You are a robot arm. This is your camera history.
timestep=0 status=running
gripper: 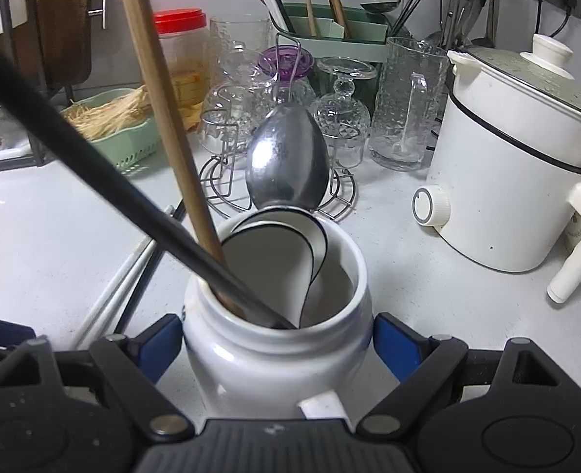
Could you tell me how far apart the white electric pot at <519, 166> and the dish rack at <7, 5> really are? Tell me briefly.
It's about 54.3 cm.
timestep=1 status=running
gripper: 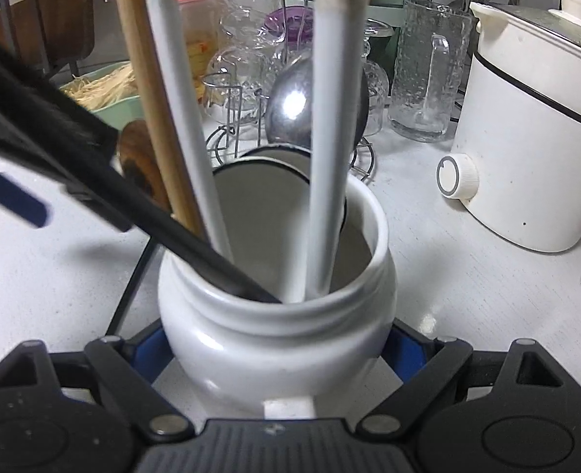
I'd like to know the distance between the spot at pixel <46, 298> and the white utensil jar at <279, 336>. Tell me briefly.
roughly 23.0 cm
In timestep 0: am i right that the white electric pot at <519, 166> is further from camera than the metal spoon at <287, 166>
yep
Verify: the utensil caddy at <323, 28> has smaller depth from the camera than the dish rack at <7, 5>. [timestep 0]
nope
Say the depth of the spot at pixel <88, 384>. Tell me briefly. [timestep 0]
Somewhere near 7.5 cm.
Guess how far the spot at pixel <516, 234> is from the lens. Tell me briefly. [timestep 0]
That's 28.5 cm.
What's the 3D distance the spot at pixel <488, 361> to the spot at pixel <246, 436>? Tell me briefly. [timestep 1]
They're about 6.5 cm apart.
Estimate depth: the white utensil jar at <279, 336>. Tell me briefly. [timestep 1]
8.1 cm or so.
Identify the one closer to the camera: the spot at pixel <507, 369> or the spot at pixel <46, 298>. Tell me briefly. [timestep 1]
The spot at pixel <507, 369>.
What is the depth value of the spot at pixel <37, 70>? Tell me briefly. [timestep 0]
Close to 36.4 cm.
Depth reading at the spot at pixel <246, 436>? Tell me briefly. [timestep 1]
It's about 5.0 cm away.
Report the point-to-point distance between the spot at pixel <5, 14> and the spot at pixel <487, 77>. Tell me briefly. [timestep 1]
49.0 cm or so.
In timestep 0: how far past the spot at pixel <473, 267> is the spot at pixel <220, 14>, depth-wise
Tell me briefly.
Just about 12.4 cm.
